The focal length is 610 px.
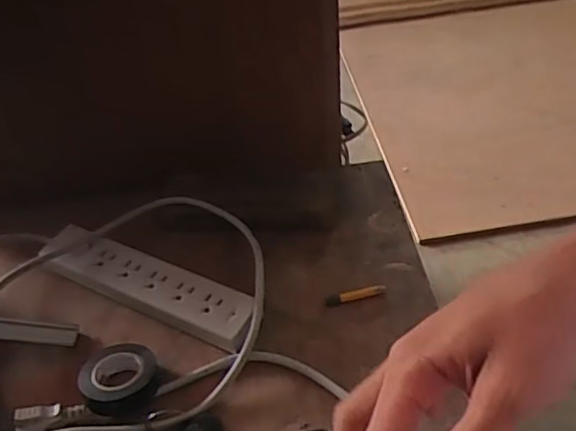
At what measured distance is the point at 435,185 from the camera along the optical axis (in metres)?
1.912

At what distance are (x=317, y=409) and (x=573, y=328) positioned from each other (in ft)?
0.907

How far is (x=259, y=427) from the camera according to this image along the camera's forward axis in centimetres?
49.2

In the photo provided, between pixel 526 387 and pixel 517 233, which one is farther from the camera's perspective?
pixel 517 233

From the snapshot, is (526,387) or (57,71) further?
(57,71)

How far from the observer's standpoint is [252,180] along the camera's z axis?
26.79 inches

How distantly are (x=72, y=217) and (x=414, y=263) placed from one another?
41.0 cm

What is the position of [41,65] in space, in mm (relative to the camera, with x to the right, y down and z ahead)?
(-258, -157, 635)

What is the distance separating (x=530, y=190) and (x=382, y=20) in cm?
118.9

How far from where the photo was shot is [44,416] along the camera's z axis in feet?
1.620

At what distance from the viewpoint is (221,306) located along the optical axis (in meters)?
0.553

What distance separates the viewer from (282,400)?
0.506 m

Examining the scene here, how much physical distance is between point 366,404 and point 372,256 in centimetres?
30.1

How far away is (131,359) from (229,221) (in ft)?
0.558

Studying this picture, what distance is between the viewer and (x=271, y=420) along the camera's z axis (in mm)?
495

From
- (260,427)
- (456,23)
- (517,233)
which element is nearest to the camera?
(260,427)

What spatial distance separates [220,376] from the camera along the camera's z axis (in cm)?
53.1

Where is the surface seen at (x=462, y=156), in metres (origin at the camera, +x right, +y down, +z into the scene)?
(0.575, -0.194, 2.004)

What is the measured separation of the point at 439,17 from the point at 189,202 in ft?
8.011

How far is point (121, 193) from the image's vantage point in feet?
2.380

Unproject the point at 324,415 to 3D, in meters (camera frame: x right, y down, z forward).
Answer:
(0.030, 0.164, 0.499)

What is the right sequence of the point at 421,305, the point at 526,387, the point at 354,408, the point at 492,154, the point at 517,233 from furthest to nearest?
the point at 492,154 → the point at 517,233 → the point at 421,305 → the point at 354,408 → the point at 526,387

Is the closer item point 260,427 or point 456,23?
point 260,427
